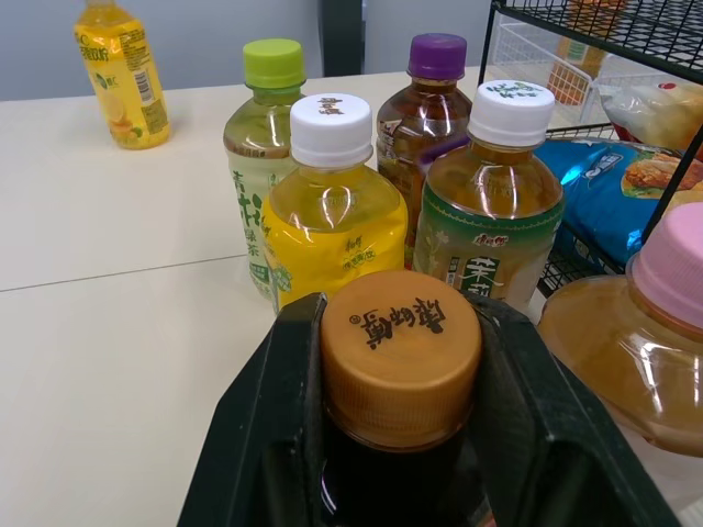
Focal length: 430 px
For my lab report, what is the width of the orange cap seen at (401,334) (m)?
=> 0.026 metres
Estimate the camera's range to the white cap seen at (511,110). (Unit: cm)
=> 15.3 centimetres
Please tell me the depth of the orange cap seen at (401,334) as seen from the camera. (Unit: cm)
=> 7.5 centimetres
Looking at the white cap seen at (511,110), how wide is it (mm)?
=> 28 millimetres
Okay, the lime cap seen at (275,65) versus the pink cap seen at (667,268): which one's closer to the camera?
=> the pink cap
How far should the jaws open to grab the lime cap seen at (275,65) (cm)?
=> 3.0 centimetres
